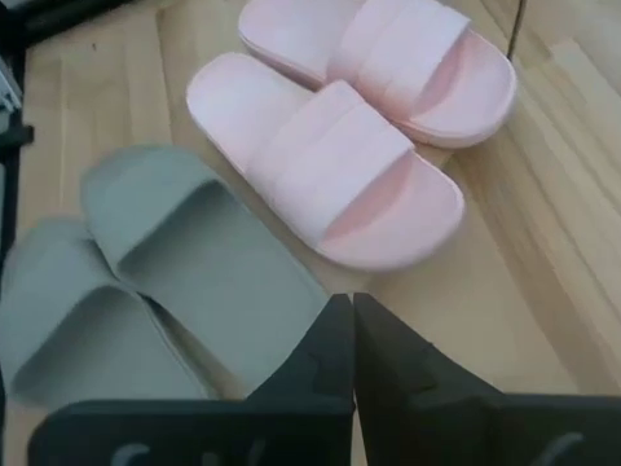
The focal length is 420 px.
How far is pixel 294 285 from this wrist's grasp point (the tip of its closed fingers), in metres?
0.171

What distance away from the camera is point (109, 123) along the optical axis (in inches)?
19.22

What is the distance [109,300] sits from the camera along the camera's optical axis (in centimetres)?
28.4

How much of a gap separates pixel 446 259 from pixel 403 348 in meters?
0.269

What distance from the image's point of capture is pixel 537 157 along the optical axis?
1.119 feet

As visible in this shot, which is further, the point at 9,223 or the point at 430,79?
the point at 9,223

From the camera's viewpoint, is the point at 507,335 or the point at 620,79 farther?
the point at 620,79

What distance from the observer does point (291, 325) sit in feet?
0.860

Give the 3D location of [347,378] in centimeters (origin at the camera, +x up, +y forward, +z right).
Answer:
(-2.2, 6.4, 0.6)

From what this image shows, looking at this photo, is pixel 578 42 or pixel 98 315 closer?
pixel 98 315

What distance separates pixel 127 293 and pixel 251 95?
17.8cm

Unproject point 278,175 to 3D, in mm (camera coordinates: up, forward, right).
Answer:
(38, 276, -21)

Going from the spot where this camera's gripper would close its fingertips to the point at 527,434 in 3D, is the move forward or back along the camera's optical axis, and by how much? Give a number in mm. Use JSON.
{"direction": "back", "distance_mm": 73}

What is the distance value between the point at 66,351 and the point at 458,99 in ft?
1.065

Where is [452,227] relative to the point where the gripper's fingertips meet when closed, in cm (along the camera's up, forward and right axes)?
(2.3, 15.0, 7.6)

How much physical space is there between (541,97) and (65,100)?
21.20 inches

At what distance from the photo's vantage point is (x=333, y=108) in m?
0.279

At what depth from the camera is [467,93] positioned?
1.000 ft

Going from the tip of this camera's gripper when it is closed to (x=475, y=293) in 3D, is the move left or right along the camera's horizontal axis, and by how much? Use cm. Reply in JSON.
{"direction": "right", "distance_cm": 11.2}

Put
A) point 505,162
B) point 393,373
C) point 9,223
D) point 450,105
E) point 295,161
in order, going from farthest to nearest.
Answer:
point 9,223, point 505,162, point 450,105, point 295,161, point 393,373

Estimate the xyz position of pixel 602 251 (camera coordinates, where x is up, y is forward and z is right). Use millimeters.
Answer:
(-14, 301, 213)

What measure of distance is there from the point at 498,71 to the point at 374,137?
11.4cm

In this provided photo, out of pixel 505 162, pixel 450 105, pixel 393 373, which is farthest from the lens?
pixel 505 162

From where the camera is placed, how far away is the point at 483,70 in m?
0.307

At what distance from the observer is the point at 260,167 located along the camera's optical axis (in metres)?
0.281

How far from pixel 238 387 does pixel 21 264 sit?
0.199 m

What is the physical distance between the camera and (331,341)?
0.077 meters
